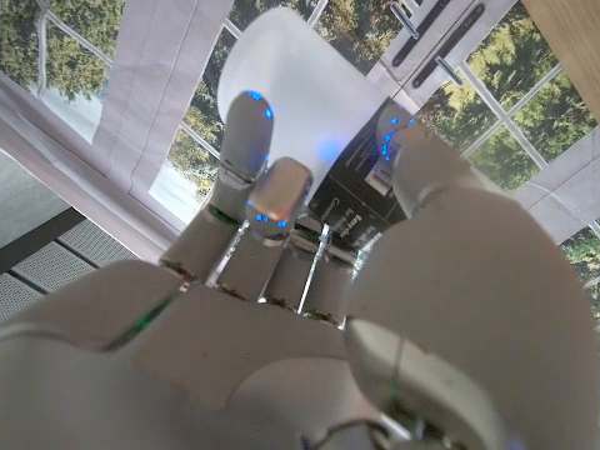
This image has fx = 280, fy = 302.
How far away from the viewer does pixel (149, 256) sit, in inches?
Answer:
About 29.5 inches.
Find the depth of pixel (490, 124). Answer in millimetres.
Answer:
About 460 millimetres.
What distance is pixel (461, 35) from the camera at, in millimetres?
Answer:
About 415 millimetres.
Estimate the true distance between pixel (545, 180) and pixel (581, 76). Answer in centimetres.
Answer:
About 16.2 centimetres.
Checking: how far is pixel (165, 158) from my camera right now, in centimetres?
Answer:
About 63.6 centimetres.
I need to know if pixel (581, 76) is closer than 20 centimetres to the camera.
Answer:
No.
